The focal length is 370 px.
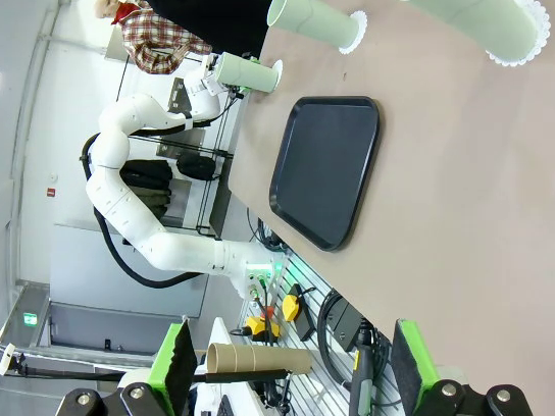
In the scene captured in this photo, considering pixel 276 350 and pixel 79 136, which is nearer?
pixel 276 350

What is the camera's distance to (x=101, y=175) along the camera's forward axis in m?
0.916

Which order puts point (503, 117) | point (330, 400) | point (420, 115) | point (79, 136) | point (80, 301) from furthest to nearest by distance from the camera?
point (80, 301) → point (79, 136) → point (330, 400) → point (420, 115) → point (503, 117)

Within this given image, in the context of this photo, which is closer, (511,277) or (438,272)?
(511,277)

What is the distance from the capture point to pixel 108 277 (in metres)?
4.228

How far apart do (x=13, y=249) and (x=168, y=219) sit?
80.78 inches

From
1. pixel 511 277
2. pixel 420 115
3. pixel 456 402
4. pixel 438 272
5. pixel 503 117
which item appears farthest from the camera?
pixel 420 115

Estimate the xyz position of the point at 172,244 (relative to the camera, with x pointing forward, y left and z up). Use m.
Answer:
(0.970, 0.283, -0.096)

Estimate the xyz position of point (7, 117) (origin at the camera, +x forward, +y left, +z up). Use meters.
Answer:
(2.919, 2.682, 0.945)

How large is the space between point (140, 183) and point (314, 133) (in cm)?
360.5

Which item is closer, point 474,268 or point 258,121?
point 474,268

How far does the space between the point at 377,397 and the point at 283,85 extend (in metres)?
0.770

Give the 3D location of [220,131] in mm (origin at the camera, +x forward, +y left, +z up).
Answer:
(4393, 685, 938)

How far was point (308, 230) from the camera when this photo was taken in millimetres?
685

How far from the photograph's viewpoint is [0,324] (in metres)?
3.276

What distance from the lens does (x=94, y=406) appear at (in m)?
0.087

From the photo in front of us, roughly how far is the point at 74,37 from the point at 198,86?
3502 mm

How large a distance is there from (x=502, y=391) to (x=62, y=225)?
179.01 inches

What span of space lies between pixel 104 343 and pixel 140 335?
1.721 ft

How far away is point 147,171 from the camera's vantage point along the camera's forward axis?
3978 millimetres

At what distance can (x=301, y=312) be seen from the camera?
3.044 feet

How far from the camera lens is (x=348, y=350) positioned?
730 millimetres

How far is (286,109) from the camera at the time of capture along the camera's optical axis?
89.0 cm
